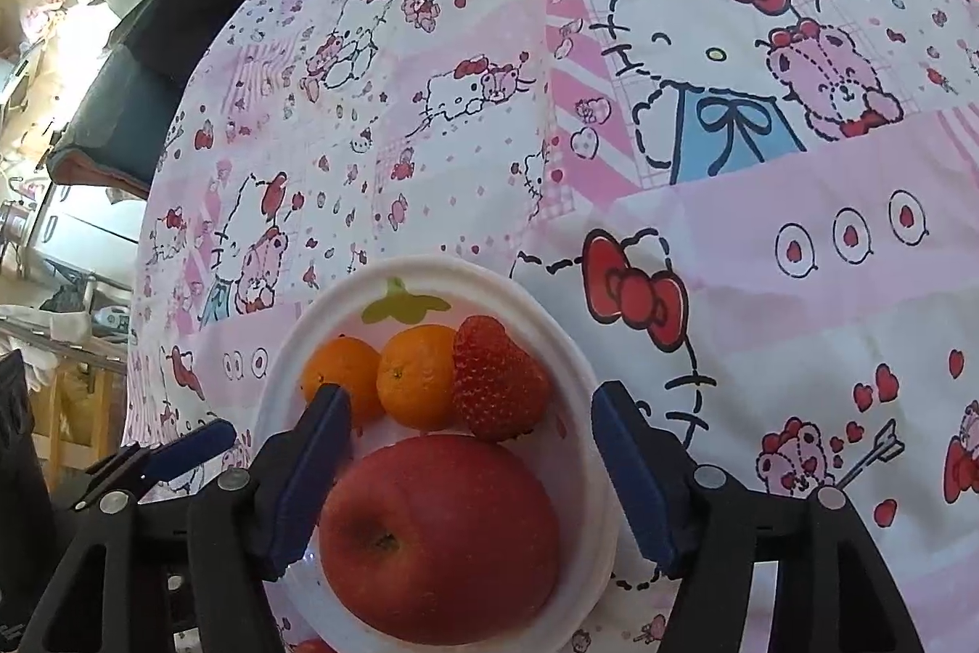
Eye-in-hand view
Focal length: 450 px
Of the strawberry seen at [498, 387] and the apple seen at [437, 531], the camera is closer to the apple.
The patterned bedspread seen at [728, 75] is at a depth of 0.139 metres.
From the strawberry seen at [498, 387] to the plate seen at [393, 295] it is 0.084 metres.
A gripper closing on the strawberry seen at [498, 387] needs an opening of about 0.032 metres.
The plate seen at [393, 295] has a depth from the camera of 0.209 metres.
